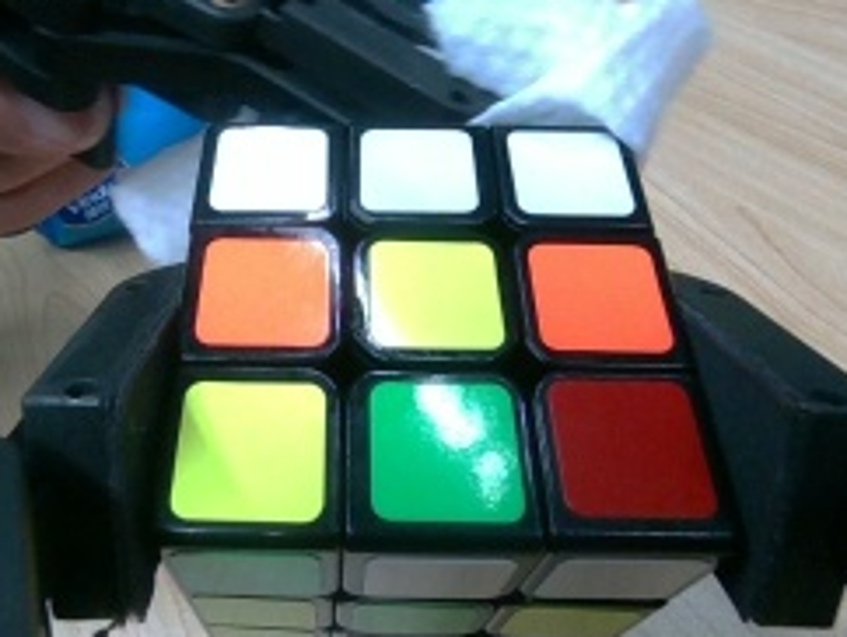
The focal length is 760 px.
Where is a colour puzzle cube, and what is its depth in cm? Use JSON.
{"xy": [446, 498], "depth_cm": 7.2}
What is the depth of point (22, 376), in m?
0.271
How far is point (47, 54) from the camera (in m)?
0.112
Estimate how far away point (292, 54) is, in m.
0.113
